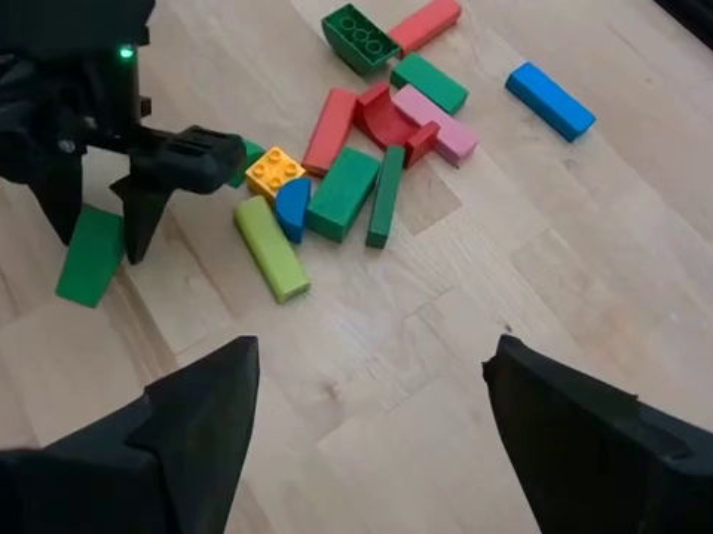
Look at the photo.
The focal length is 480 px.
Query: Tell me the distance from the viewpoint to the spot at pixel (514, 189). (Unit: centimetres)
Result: approximately 38.3 cm
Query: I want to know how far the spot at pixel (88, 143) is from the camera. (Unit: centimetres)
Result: approximately 27.5 cm
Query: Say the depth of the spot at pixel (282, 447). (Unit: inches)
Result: approximately 11.7 in
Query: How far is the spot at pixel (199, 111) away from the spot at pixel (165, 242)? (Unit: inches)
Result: approximately 4.6 in
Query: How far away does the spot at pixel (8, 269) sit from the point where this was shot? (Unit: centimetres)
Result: approximately 32.2 cm
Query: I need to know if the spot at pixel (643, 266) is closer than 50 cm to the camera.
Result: yes
